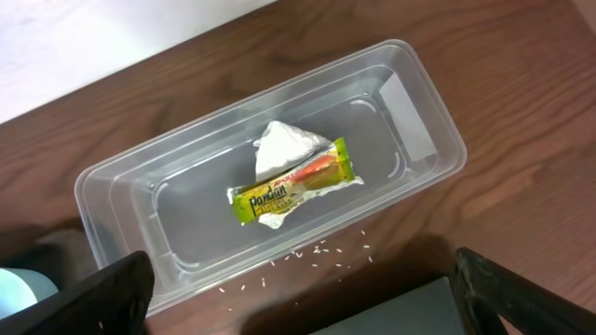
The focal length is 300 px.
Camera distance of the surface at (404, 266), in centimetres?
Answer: 34.4 centimetres
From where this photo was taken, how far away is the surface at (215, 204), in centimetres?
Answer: 34.9 centimetres
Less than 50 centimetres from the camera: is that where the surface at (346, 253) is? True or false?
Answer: true
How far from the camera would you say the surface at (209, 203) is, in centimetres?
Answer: 34.9 centimetres
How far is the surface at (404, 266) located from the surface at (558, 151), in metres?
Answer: 0.237 metres
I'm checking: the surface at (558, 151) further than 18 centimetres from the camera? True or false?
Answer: true
